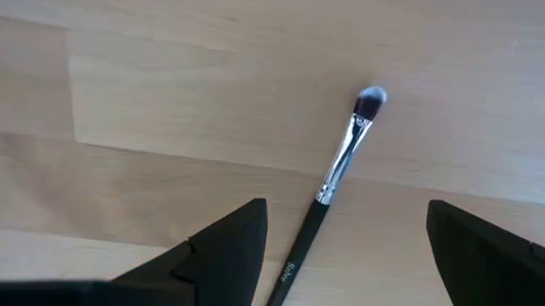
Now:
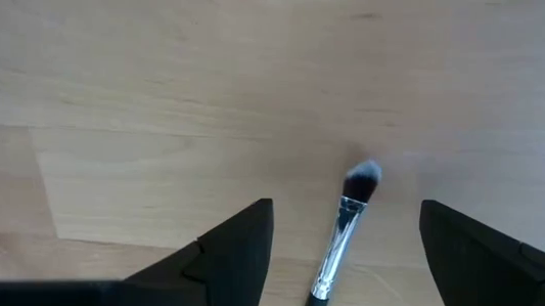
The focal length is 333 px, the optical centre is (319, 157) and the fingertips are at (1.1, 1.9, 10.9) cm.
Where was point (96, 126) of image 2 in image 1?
[136, 34]
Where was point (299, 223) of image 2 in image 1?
[307, 139]
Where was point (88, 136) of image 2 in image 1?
[126, 43]
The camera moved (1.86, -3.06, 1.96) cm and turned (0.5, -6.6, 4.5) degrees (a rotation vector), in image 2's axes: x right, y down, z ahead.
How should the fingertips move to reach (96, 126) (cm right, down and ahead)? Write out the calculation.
Same point in image 1: (136, 34)
Lens distortion: small
Without the rotation = (136, 34) rotated by (-0.5, 6.6, -4.5) degrees = (175, 56)
Disparity in x = 175 - 96 = 79 px
Pixels from centre = 175 - 319 = -144 px
Depth = (focal length * move right - pixels from centre * move ahead) / disparity = (333 * 1.86 - (-144) * 1.96) / 79 = (619.38 - (-282.24)) / 79 = 901.62 / 79 = 11.4 cm
Right of the camera = (x - centre x) * depth / focal length = (96 - 319) * 11.4 / 333 = -7.6 cm
Down from the camera = (y - centre y) * depth / focal length = (126 - 157) * 11.4 / 333 = -1.1 cm
Offset = (right, down, depth) - fingertips = (-7.6, -1.1, 11.4) - (1.1, 1.9, 10.9) = (-8.7, -3.0, 0.5) cm
Between the fingers? no
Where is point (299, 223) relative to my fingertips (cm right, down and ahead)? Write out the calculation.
Same point in image 1: (307, 139)
Lens distortion: small
Without the rotation = (307, 139) rotated by (-0.5, 6.6, -4.5) degrees = (344, 141)
Disparity in y = 141 - 223 = -82 px
Pixels from centre = 141 - 157 = -16 px
Depth = (focal length * move down - pixels from centre * move ahead) / disparity = (333 * (-3.06) - (-16) * 1.96) / (-82) = (-1018.98 - (-31.36)) / (-82) = -987.62 / (-82) = 12.0 cm
Right of the camera = (x - centre x) * depth / focal length = (299 - 319) * 12.0 / 333 = -0.7 cm
Down from the camera = (y - centre y) * depth / focal length = (223 - 157) * 12.0 / 333 = 2.4 cm
Offset = (right, down, depth) - fingertips = (-0.7, 2.4, 12.0) - (1.1, 1.9, 10.9) = (-1.8, 0.5, 1.1) cm
Between the fingers? maybe
